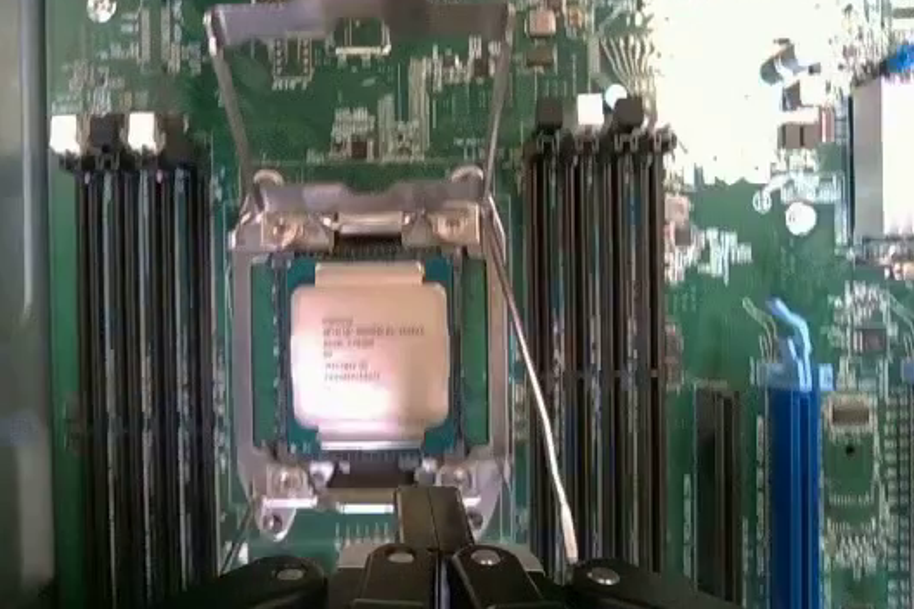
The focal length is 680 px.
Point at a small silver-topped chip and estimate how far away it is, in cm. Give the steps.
Pixel: (367, 326)
Edge pixels: (368, 264), (372, 447)
Size in the image = √((372 - 368)² + (447 - 264)²) = 183 px
Physical size ≈ 4.9 cm
Depth = focal length × physical size / size in the image = 680 × 4.9 / 183 = 18.2 cm
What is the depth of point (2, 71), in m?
0.18
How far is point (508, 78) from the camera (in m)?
0.19
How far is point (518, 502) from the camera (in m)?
0.19
